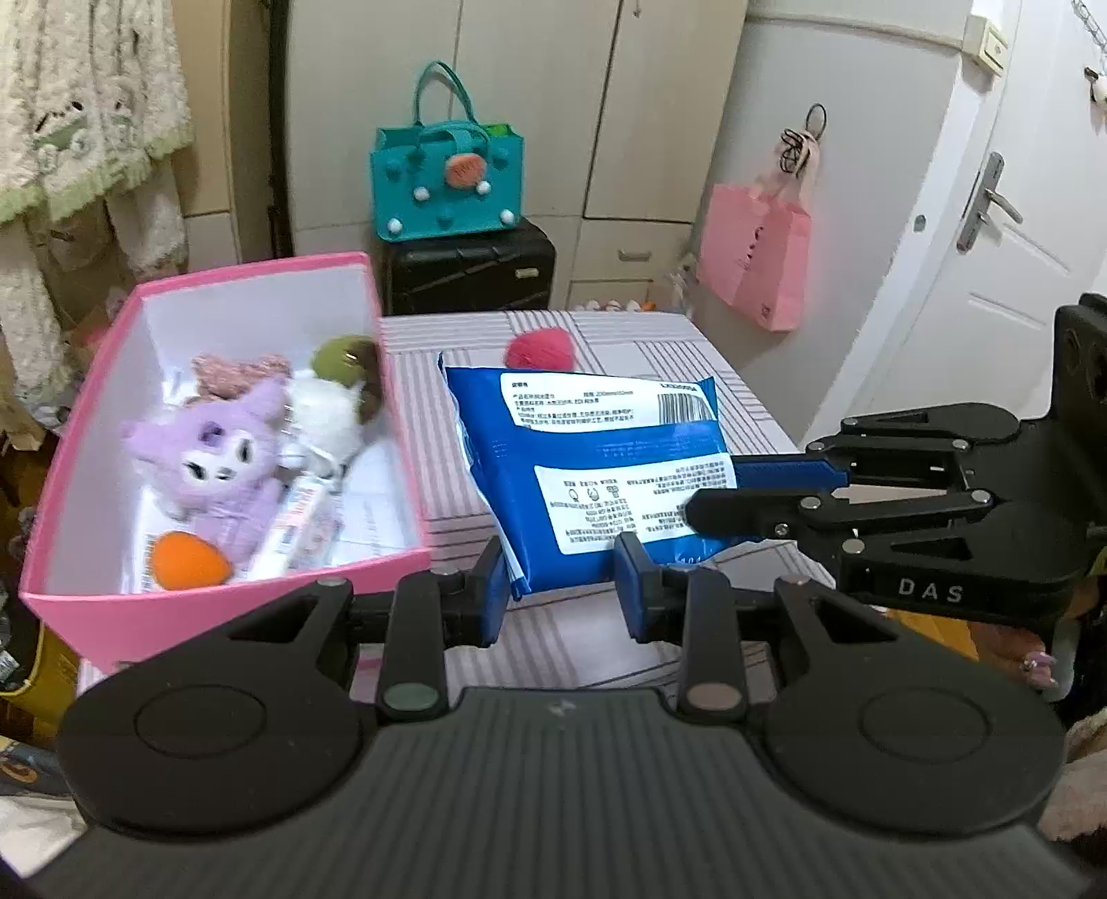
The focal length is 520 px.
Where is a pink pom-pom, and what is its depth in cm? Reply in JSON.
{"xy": [540, 350], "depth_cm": 44.8}
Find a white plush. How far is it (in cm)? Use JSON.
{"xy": [326, 415], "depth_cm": 30.5}
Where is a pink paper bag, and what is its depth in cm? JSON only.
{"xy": [758, 256], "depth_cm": 101.9}
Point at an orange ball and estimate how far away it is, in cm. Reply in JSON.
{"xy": [191, 561], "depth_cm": 23.7}
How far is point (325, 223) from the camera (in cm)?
99.9
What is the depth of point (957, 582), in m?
0.10
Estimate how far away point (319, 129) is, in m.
0.85
